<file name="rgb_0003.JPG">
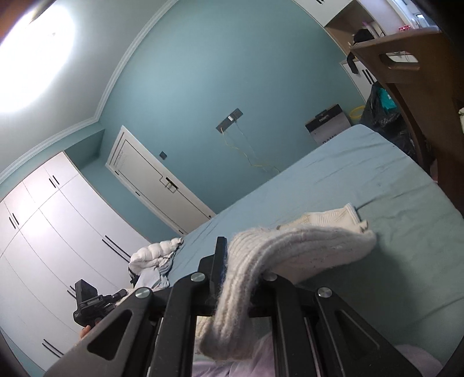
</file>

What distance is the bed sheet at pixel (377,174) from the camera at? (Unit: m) 0.47
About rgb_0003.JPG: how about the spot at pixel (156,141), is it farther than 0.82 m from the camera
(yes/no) Yes.
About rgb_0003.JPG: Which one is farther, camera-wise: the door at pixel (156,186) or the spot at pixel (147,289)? door at pixel (156,186)
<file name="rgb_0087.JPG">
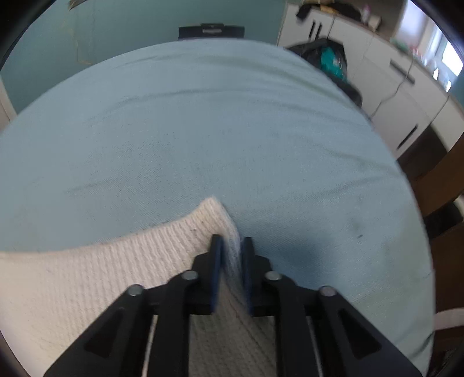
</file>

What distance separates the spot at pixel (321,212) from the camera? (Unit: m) 0.11
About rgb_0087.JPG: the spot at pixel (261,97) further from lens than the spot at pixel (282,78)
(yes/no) No.
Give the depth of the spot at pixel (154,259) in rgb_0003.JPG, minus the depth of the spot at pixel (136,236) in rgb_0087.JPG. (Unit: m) 1.10
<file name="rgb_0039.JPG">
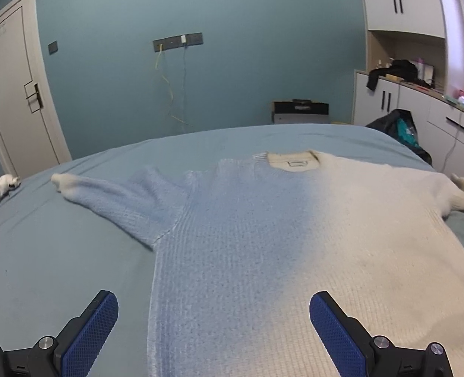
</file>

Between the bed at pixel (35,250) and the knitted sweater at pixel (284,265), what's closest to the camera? knitted sweater
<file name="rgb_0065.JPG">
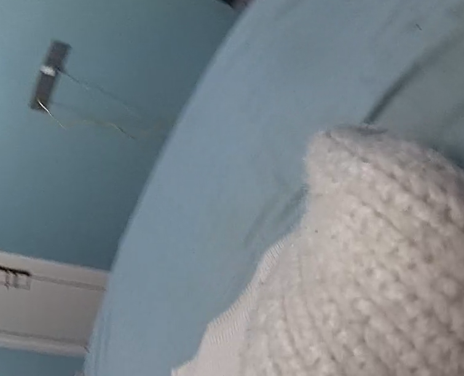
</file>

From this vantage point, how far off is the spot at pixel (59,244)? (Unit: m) 1.87
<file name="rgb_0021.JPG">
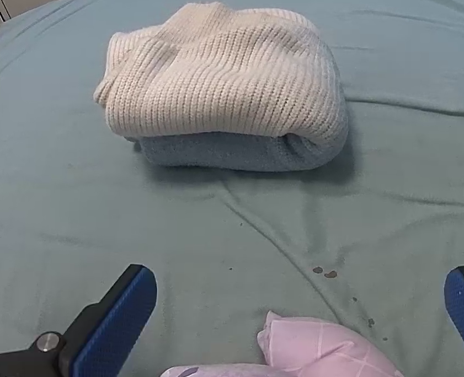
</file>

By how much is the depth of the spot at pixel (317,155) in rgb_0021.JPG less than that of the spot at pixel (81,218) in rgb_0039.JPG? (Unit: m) 0.10
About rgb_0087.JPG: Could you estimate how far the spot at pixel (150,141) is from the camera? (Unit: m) 0.12
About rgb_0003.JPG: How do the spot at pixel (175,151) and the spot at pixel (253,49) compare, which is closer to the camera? spot at pixel (253,49)
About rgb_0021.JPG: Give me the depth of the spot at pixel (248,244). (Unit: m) 0.31
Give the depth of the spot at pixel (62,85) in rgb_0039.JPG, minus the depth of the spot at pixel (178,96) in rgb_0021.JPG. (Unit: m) 0.95
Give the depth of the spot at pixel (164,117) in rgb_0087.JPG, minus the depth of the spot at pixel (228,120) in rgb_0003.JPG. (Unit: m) -1.50
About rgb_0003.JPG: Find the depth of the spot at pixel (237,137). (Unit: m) 1.72
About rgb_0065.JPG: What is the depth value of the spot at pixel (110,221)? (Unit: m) 1.88
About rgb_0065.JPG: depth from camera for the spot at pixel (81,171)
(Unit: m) 1.69
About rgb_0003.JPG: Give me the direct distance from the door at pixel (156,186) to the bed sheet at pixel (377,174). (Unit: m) 2.35
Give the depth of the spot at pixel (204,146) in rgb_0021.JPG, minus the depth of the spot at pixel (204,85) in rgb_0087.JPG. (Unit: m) 0.17
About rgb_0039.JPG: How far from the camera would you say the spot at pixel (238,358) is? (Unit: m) 0.18
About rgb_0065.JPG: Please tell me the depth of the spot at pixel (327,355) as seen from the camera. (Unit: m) 0.07
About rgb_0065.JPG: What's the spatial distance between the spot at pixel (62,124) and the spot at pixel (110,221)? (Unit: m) 0.58
